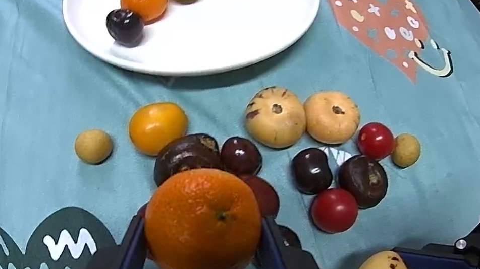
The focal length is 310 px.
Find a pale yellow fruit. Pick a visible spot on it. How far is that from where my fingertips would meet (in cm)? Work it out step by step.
Where the fingertips would meet: at (200, 224), depth ~ 13.1 cm
Pale yellow fruit: at (93, 145), depth ~ 21.3 cm
Ahead = object depth - fingertip depth = 21.3 - 13.1 = 8.2 cm
Right of the fingertips ~ -7.7 cm
Down from the fingertips ~ -3.3 cm
Distance = sqrt(ahead**2 + right**2 + down**2) = sqrt(8.2**2 + (-7.7)**2 + (-3.3)**2) = 11.7 cm
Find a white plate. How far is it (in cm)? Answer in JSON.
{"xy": [258, 2], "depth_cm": 29.2}
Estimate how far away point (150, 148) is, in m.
0.211
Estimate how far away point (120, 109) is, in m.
0.245
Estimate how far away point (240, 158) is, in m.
0.205
